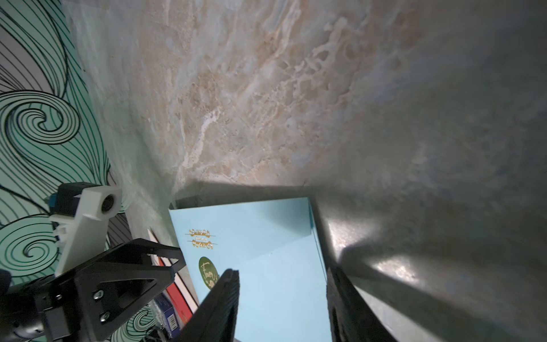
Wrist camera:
What is the lateral distance, with direction, from the gripper tips to the paper at x=266, y=236? Report lengths in millimeters. No need to be exact.
8 millimeters left
What's the remaining forward stroke to the paper at x=266, y=236? Report lengths in millimeters. No need to be exact.
~28 millimeters
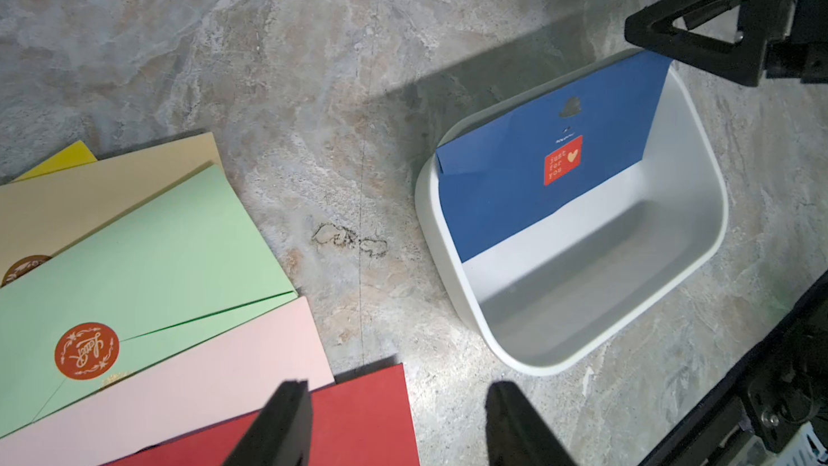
What is the lateral distance, with direction, from the gripper tips to the blue envelope at x=537, y=176? Report lengths in millimeters. No need to be exact.
102 millimeters right
What's the remaining forward stroke to the blue envelope at x=537, y=176? Report lengths in millimeters. No need to be exact.
~185 millimeters
